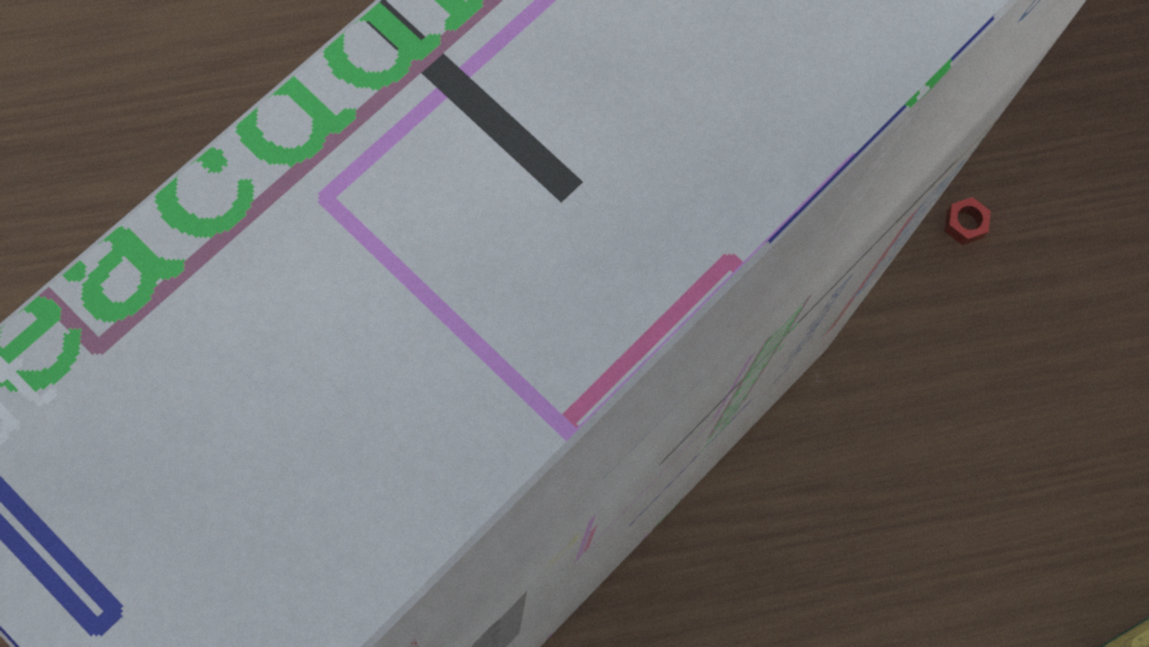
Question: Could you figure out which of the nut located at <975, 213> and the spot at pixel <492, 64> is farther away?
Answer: The nut located at <975, 213>

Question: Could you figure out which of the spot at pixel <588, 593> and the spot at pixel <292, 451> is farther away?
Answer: The spot at pixel <588, 593>

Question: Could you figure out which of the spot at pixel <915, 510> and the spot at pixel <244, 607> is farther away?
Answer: The spot at pixel <915, 510>

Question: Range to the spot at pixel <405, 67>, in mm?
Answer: 190 mm

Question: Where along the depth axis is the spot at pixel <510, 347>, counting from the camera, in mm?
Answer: 180 mm

